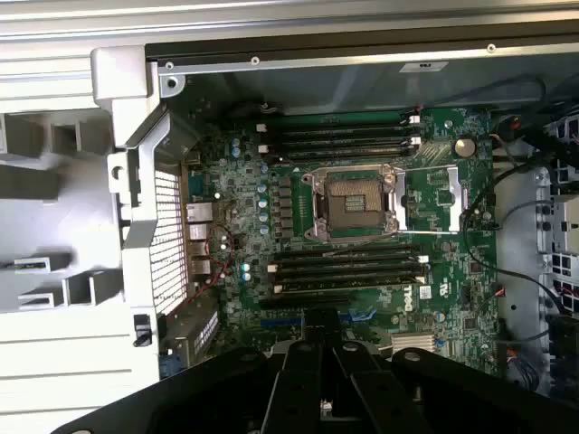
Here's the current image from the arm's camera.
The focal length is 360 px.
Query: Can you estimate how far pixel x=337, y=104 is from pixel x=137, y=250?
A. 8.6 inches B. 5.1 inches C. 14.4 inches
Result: A
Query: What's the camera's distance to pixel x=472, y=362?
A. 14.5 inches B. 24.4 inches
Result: A
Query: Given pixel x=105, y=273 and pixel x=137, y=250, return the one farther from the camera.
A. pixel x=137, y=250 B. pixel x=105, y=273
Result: B
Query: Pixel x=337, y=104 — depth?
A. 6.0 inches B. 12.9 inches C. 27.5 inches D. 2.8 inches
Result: B
